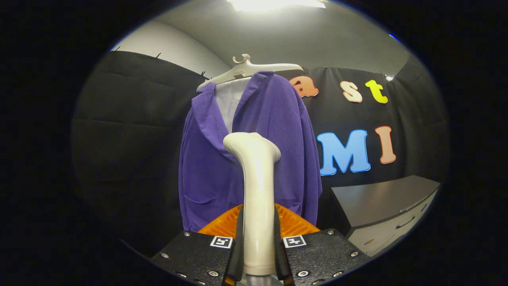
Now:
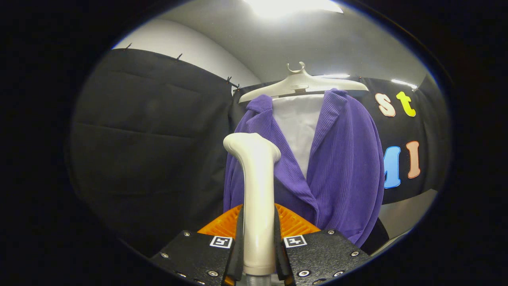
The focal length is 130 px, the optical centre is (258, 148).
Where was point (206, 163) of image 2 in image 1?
[178, 149]
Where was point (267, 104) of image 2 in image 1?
[210, 88]
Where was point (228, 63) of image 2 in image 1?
[205, 59]
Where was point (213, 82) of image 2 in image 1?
[187, 77]
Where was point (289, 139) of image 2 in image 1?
[223, 113]
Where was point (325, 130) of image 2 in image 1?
[244, 100]
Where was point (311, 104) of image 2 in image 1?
[242, 84]
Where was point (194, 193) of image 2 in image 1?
[168, 177]
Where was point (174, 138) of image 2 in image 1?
[150, 127]
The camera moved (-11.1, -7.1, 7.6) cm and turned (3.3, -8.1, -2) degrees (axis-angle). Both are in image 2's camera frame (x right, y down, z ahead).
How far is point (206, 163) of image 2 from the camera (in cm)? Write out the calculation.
Same point in image 1: (178, 149)
Lens distortion: too large to triangulate
Depth: about 78.9 cm
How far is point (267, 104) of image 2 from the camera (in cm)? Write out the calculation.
Same point in image 1: (210, 88)
Lens distortion: too large to triangulate
Depth: about 29.0 cm
